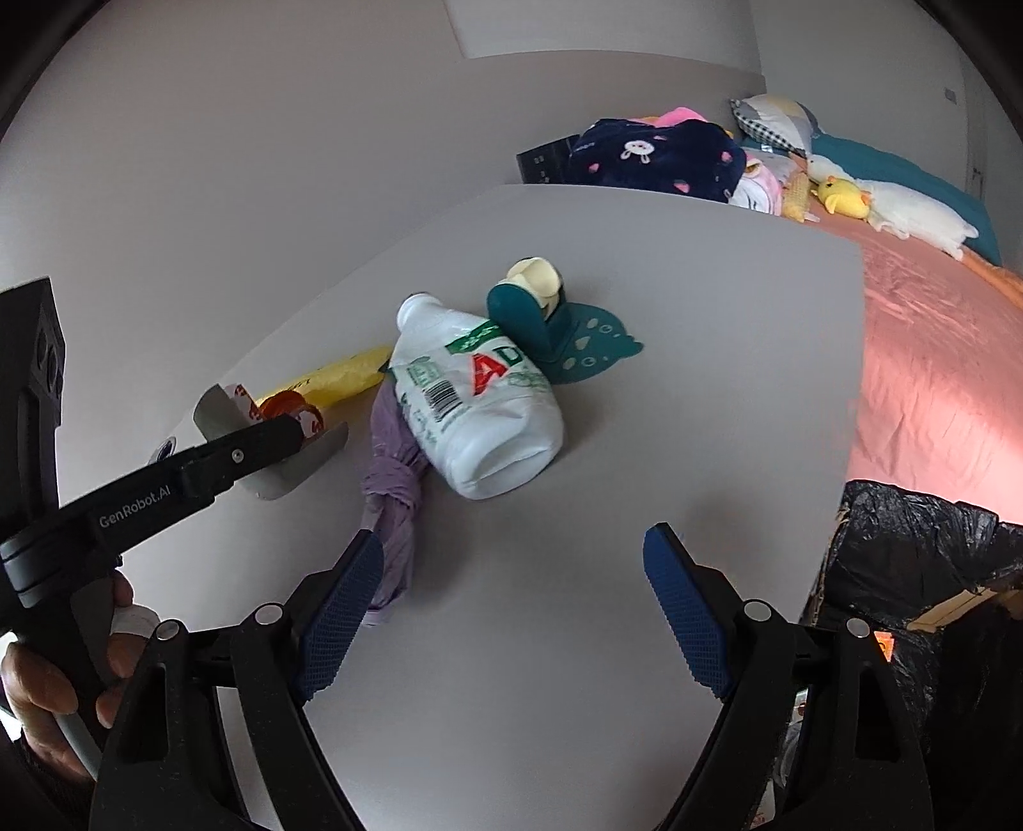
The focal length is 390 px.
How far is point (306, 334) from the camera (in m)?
0.34
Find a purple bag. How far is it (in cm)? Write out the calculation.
Location: (390, 485)
Edge pixels: (364, 498), (420, 505)
Apparent size = √((420 − 364)² + (505 − 498)²) = 56 px
True size ≈ 2.4 cm
Distance from the camera = focal length × true size ÷ apparent size = 390 × 2.4 ÷ 56 = 16.7 cm
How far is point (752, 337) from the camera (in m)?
0.20
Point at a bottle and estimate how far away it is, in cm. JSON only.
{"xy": [473, 409], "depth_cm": 15.4}
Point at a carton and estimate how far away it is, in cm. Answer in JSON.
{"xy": [288, 470], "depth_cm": 15.7}
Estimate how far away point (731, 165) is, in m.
0.40
